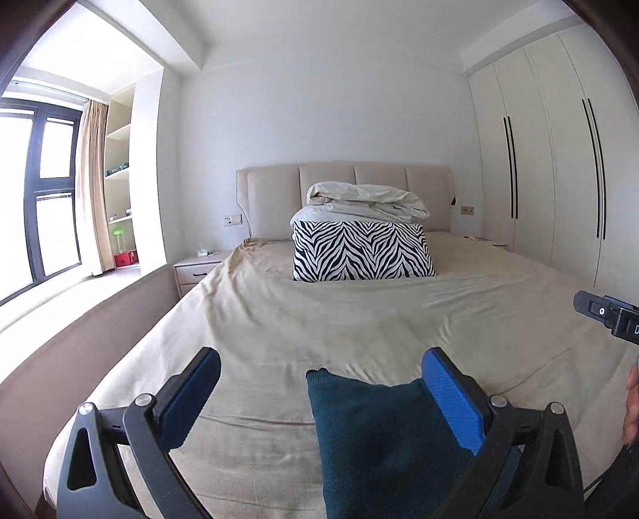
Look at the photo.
the rolled cream duvet at [366, 199]/point [313, 166] closer to camera: rolled cream duvet at [366, 199]
spatial distance the beige bed sheet at [319, 319] to the rolled cream duvet at [366, 199] (cm): 68
the nightstand at [199, 267] to the folded dark teal knitted garment at [380, 439] dist (cm): 176
the beige bed sheet at [319, 319] distance from viewpoint (cm): 60
direct distance the zebra-striped pillow at [361, 249]–point [223, 181] (cm): 155
the folded dark teal knitted garment at [380, 439] or the nightstand at [199, 267] nearer camera: folded dark teal knitted garment
estimated 3D distance, point [319, 201] to point [358, 83] (cm): 156
